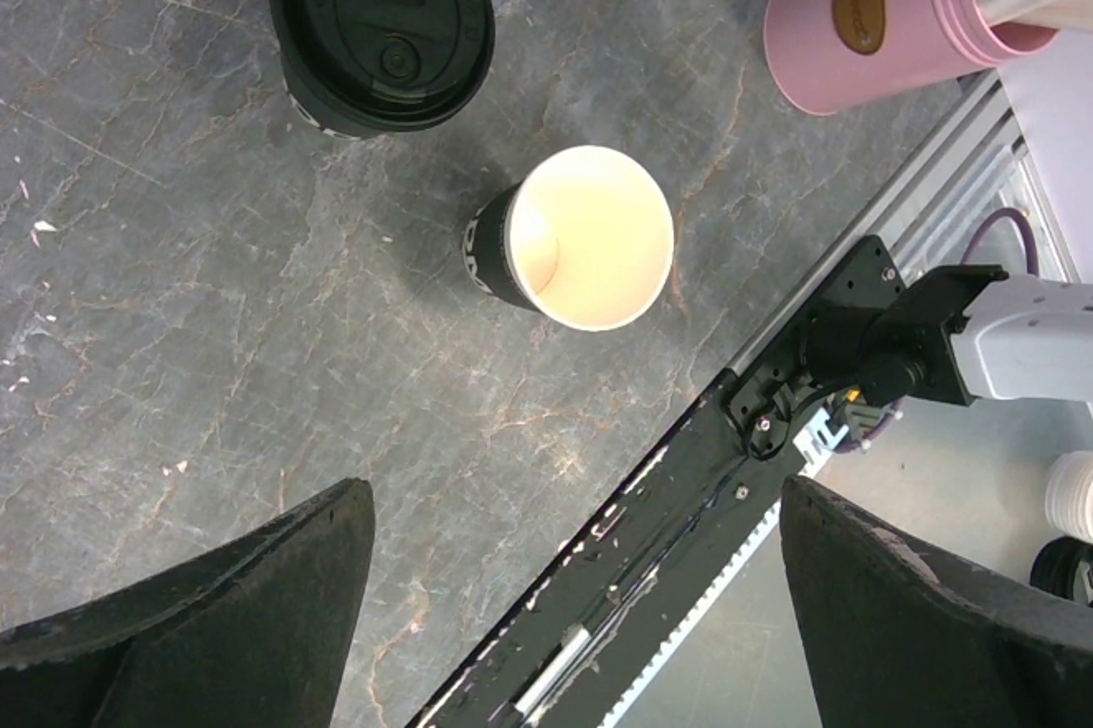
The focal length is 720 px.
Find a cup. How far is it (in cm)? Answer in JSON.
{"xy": [568, 240], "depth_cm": 42.9}
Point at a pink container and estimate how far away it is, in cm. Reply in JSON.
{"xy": [933, 42], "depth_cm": 41.3}
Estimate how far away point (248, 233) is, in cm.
37.1
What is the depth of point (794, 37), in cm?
48.4
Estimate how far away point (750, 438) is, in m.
0.539
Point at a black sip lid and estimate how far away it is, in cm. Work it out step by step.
Location: (388, 58)
Endpoints: (284, 68), (487, 68)
Size in the image = 487 − 284 = 203 px
Real size ≈ 8.2 cm
Distance = focal length × real size / size in the image = 720 × 8.2 / 203 = 29.1 cm
